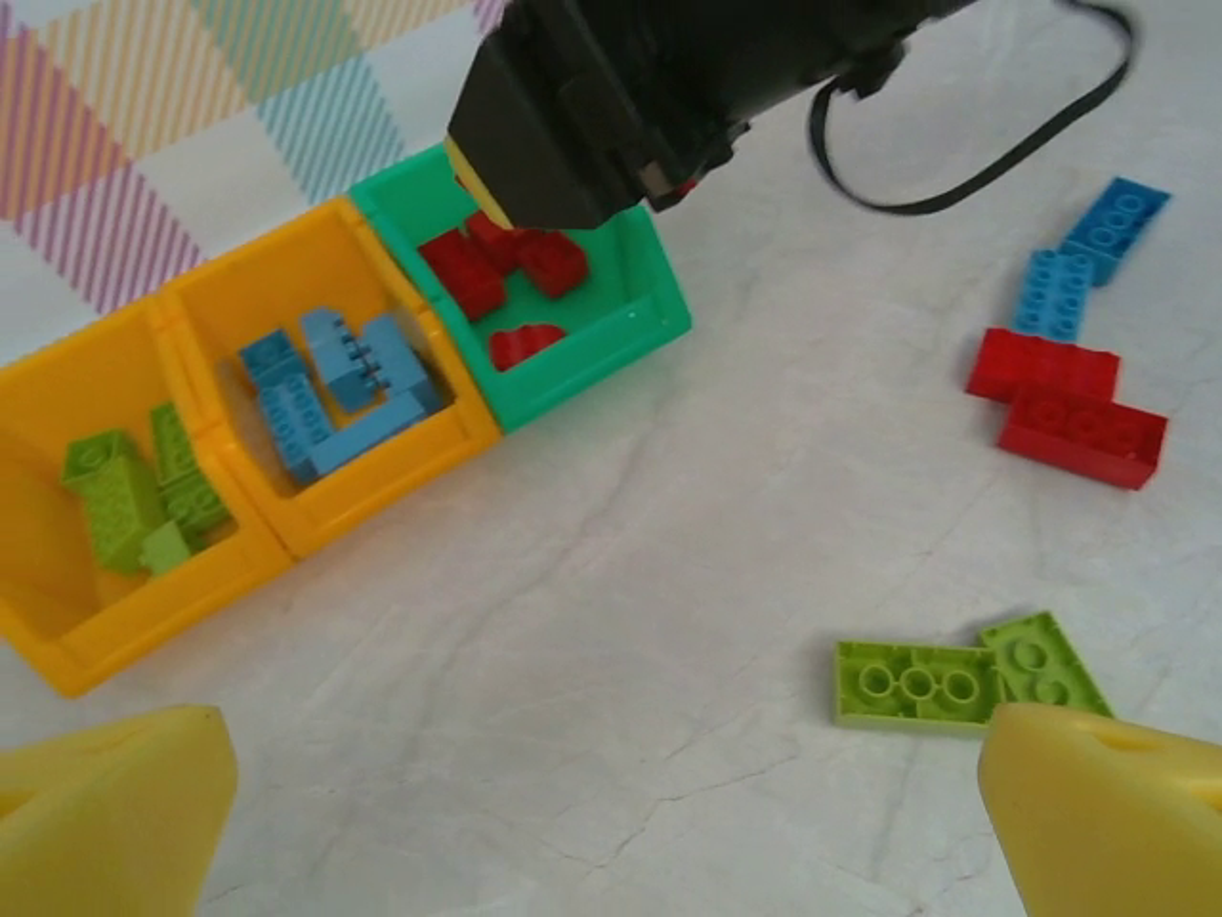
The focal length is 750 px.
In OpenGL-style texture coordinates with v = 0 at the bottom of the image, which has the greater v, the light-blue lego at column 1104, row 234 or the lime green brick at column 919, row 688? the light-blue lego
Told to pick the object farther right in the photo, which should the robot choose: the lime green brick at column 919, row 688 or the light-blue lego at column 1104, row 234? the light-blue lego
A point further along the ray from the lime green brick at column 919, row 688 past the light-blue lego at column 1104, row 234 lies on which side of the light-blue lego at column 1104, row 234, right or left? right
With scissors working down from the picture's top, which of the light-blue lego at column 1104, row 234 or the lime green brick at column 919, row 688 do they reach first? the light-blue lego
